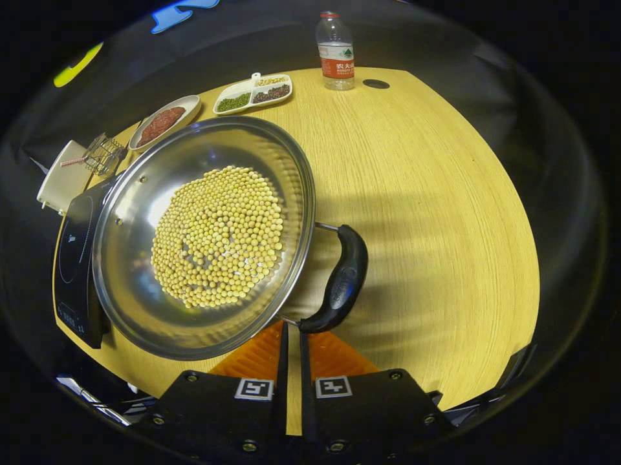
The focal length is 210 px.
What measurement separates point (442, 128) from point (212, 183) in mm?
364

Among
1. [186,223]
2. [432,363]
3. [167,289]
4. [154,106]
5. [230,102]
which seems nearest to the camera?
[432,363]

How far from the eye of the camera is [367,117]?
0.271 m

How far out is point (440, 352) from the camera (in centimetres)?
14.4

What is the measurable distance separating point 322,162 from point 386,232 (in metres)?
0.123

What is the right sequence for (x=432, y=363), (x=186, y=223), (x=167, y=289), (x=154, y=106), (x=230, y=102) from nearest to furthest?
(x=432, y=363) < (x=167, y=289) < (x=186, y=223) < (x=230, y=102) < (x=154, y=106)

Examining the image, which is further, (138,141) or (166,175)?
(138,141)

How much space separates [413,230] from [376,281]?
7.2cm

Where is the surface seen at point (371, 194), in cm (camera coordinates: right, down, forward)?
(6.8, -4.7, 21.8)

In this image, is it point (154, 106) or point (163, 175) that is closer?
point (163, 175)

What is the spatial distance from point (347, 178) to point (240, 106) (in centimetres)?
27.1

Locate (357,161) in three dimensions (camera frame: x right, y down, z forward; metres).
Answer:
(0.059, -0.098, 0.238)

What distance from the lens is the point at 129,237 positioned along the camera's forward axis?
20.4 cm

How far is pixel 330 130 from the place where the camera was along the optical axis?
266 mm

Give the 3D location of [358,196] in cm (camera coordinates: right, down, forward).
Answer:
(5.3, -4.5, 21.9)

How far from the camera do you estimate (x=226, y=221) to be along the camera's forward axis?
0.212 metres

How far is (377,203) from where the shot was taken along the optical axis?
0.700ft

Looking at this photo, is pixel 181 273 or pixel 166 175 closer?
pixel 181 273

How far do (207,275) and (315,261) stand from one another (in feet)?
0.367

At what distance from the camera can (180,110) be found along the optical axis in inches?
13.63

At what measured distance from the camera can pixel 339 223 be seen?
209 millimetres

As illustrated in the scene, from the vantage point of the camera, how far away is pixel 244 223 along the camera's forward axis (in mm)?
210

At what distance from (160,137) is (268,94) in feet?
0.762
